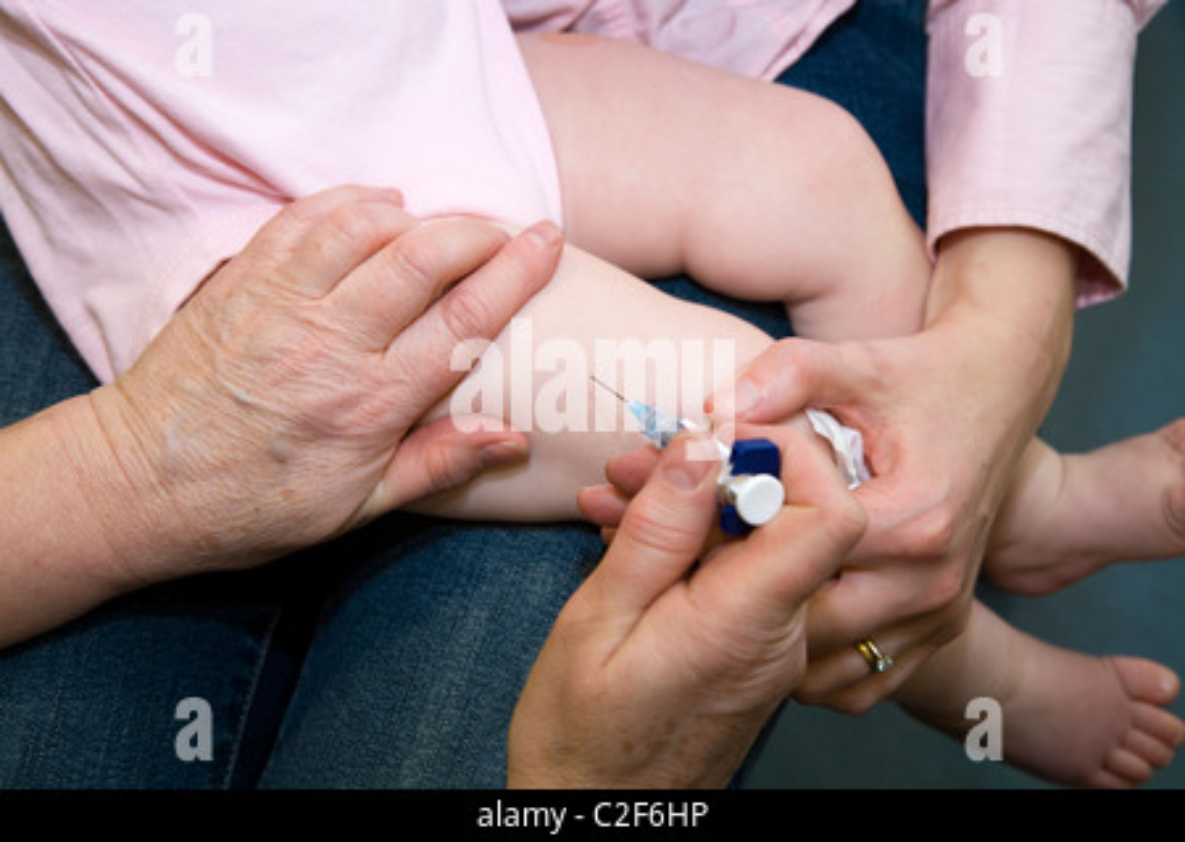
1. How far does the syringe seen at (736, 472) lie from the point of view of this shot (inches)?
18.5 inches.
